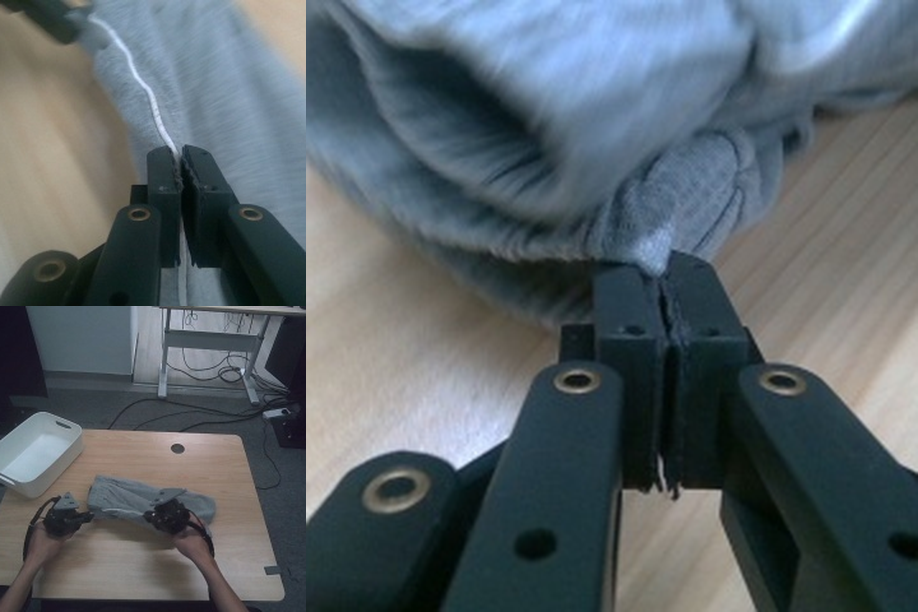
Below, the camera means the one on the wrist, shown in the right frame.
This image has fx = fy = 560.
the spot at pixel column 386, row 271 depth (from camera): 0.16 m
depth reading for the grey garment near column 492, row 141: 0.10 m
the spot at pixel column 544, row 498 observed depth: 0.06 m
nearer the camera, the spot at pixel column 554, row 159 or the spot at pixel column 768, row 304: the spot at pixel column 554, row 159
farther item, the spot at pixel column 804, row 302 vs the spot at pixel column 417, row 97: the spot at pixel column 804, row 302
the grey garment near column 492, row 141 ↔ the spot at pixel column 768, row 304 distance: 0.09 m
